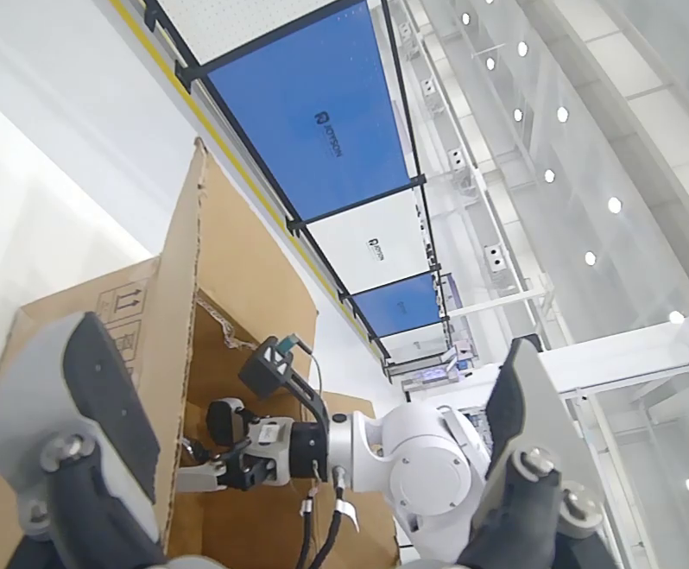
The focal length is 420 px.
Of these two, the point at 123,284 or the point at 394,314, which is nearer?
the point at 123,284

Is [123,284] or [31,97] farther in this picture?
[31,97]

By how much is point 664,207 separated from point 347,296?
4.11m

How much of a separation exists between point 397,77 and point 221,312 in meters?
2.54

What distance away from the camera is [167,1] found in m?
2.00

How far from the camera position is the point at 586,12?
5633 millimetres

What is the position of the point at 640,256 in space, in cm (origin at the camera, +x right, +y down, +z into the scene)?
(389.7, -35.7, 568.1)

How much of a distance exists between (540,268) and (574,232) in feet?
2.44

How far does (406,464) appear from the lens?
35.9 cm

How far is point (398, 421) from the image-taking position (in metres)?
0.40

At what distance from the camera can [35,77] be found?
1.24 meters

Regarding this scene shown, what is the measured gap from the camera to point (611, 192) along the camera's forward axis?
587.9 cm

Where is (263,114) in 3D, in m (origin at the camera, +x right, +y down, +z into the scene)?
(-0.500, -1.052, 2.613)

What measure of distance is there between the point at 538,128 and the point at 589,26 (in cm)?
149.1

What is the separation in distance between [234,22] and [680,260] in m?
5.63

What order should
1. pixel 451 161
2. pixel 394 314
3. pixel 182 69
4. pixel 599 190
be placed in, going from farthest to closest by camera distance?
1. pixel 451 161
2. pixel 599 190
3. pixel 394 314
4. pixel 182 69

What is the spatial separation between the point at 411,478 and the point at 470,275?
6858 mm

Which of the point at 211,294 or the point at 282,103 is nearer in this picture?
the point at 211,294

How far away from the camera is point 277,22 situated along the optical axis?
2184mm

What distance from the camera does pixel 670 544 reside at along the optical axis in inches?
204.71

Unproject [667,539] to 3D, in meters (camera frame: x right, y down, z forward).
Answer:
(4.328, 3.382, 5.238)

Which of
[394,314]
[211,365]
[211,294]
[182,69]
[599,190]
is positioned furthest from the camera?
[599,190]

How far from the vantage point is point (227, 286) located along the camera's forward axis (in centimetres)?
39.4
